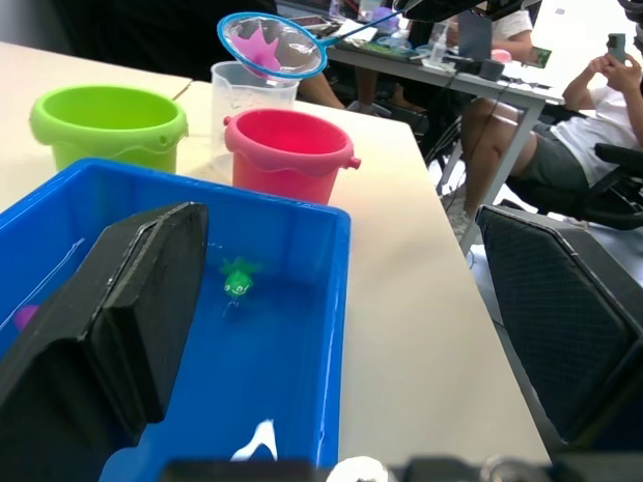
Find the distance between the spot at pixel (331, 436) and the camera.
About 6in
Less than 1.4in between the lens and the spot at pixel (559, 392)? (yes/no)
No
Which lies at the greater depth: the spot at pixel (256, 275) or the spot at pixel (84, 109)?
The spot at pixel (84, 109)
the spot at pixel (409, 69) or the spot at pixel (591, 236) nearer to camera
The spot at pixel (591, 236)
